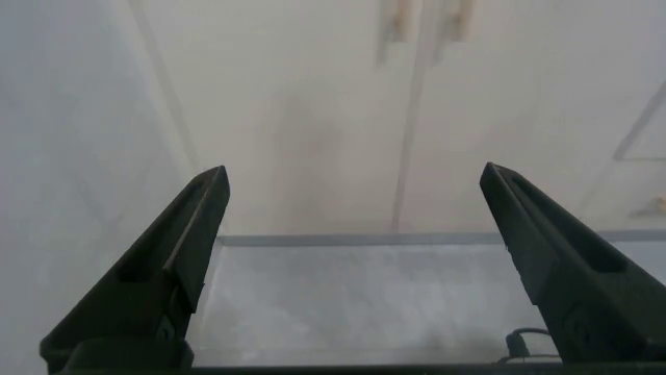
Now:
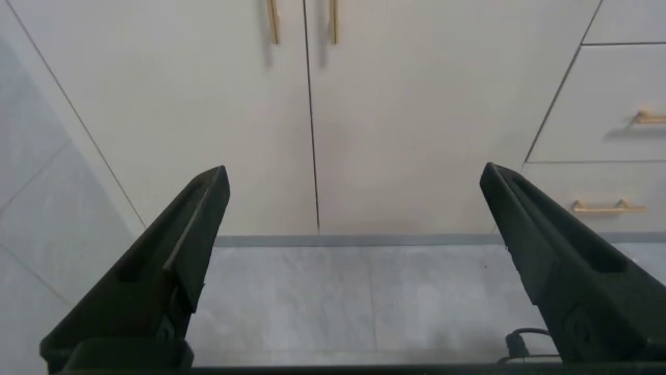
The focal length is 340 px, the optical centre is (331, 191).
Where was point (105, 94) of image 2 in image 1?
[213, 94]
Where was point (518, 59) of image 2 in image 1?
[619, 61]
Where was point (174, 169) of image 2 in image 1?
[263, 169]
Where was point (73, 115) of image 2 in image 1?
[175, 115]
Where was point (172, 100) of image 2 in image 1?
[278, 100]
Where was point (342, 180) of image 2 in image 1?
[425, 179]
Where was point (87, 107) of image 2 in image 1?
[192, 108]
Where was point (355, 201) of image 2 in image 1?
[433, 200]
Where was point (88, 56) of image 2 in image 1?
[205, 57]
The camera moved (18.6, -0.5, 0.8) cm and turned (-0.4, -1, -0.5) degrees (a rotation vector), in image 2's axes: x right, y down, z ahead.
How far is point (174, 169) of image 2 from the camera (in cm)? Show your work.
Same point in image 1: (263, 169)
Lens distortion: small
Corrected for the turn = (263, 169) rotated by (0.4, 1, 0.5) degrees = (269, 166)
Disparity in x = 269 - 174 = 95 px
Pixels from centre = 269 - 331 = -62 px
Depth = (focal length × move right - pixels from centre × move ahead) / disparity = (340 × 18.6 - (-62) × 0.8) / 95 = (6324 - (-49.6)) / 95 = 6373.6 / 95 = 67.1 cm
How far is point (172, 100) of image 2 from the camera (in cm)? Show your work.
Same point in image 1: (278, 100)
Lens distortion: small
Corrected for the turn = (278, 100) rotated by (0.4, 1, 0.5) degrees = (285, 97)
Disparity in x = 285 - 172 = 113 px
Pixels from centre = 285 - 331 = -46 px
Depth = (focal length × move right - pixels from centre × move ahead) / disparity = (340 × 18.6 - (-46) × 0.8) / 113 = (6324 - (-36.8)) / 113 = 6360.8 / 113 = 56.3 cm
